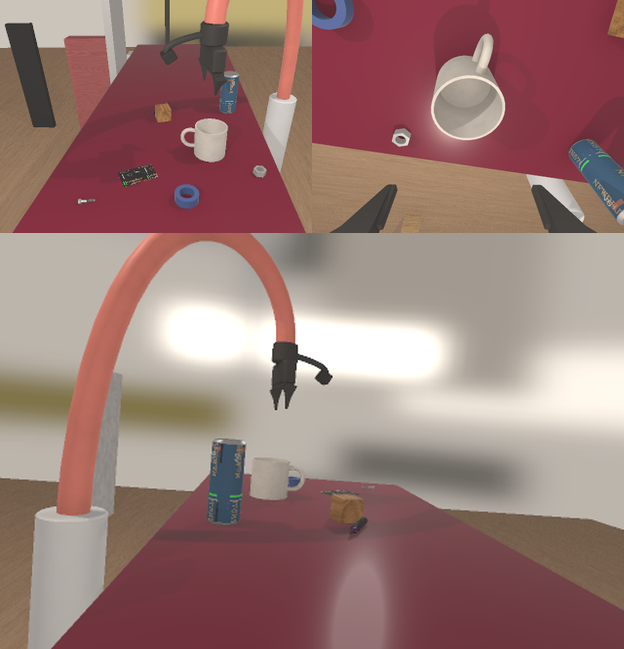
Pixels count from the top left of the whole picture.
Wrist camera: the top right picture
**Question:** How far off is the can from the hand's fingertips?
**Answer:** 27.4 cm.

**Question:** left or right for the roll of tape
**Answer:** Left.

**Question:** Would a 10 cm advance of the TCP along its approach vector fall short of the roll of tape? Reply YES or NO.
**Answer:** YES.

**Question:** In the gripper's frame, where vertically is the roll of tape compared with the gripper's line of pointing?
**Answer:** Up: 7.4 cm.

